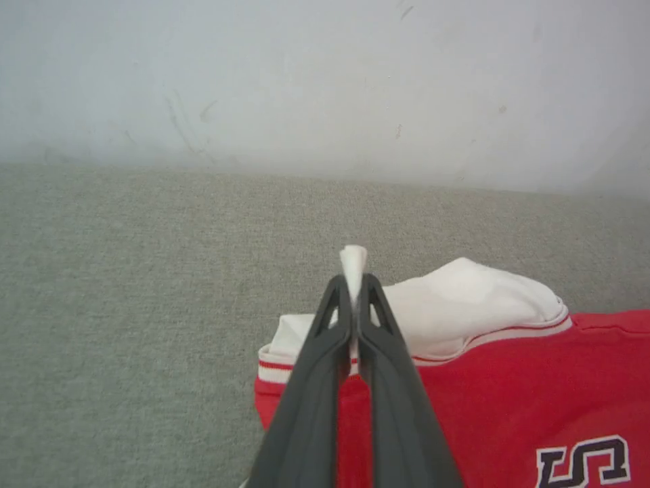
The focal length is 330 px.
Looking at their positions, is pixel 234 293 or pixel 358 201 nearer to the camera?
pixel 234 293

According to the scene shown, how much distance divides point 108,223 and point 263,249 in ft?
0.378

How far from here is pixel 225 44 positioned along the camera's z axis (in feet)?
1.108

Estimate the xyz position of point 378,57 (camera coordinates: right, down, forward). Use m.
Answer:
(0.056, -0.200, 0.346)

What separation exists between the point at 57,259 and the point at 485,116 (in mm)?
451

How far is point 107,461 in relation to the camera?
154mm

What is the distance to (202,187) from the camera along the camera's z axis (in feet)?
1.010

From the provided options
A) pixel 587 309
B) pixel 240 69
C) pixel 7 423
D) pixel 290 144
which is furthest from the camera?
pixel 290 144

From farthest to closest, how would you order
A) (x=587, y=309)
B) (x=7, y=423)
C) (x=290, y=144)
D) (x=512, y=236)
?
(x=290, y=144)
(x=512, y=236)
(x=587, y=309)
(x=7, y=423)

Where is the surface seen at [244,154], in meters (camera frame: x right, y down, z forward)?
(-0.105, -0.118, 0.447)

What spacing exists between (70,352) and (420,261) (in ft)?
0.729

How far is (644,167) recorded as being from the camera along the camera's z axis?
18.83 inches

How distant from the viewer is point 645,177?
495 millimetres

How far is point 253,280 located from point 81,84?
1.054 ft

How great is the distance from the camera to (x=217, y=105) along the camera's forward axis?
1.288ft

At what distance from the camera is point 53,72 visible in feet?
1.177

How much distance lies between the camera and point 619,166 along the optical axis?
475 mm

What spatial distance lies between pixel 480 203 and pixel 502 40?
18.3cm

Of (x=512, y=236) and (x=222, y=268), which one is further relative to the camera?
(x=512, y=236)

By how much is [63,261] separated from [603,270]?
414mm

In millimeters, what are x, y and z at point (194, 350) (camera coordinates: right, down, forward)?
(-71, 58, 193)

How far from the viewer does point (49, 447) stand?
6.15 inches
